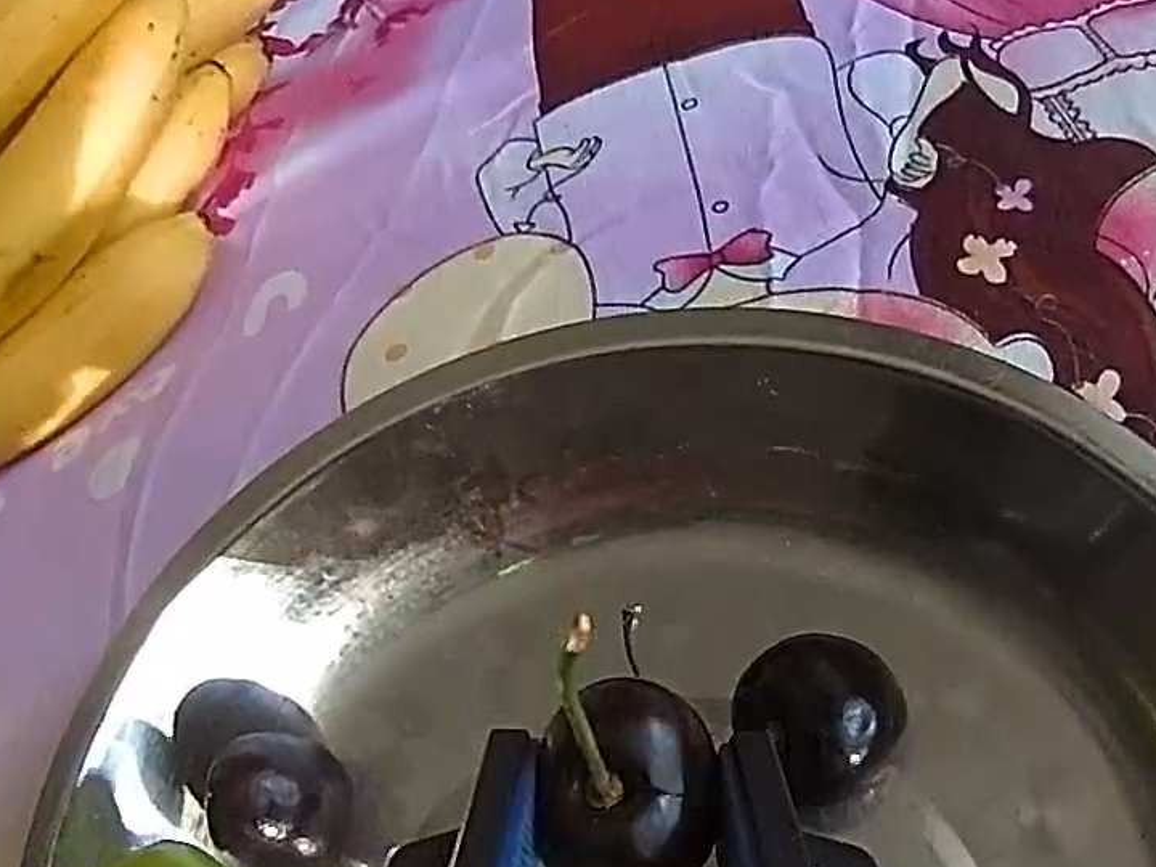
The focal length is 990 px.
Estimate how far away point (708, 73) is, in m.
0.252
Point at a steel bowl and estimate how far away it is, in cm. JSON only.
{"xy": [1139, 784], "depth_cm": 14.5}
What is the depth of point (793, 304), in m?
0.201
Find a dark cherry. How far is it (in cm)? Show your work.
Location: (835, 712)
Edges: (770, 647), (877, 778)
Size in pixels = sqrt((877 - 770)^2 + (778 - 647)^2) = 169 px
Physical size: about 2.7 cm
Depth = focal length * physical size / size in pixels = 990 * 2.7 / 169 = 15.8 cm
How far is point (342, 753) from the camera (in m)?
0.186
